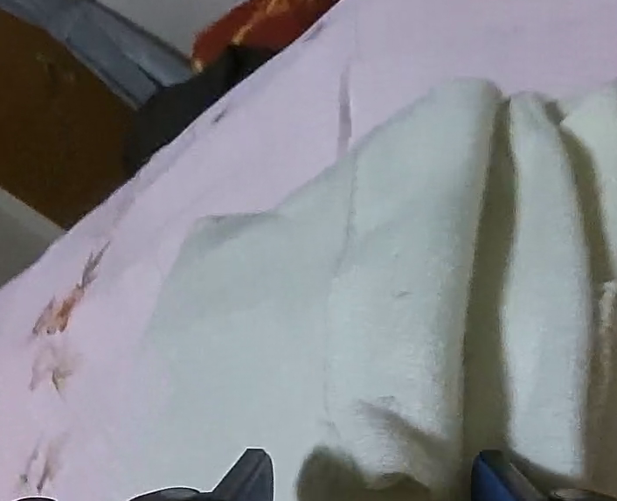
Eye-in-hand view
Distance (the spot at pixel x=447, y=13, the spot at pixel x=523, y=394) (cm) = 25.7
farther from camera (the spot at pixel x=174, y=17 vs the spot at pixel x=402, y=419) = spot at pixel x=174, y=17
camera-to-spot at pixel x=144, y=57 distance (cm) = 202.0
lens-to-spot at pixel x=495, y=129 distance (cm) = 18.5
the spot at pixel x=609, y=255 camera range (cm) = 16.2
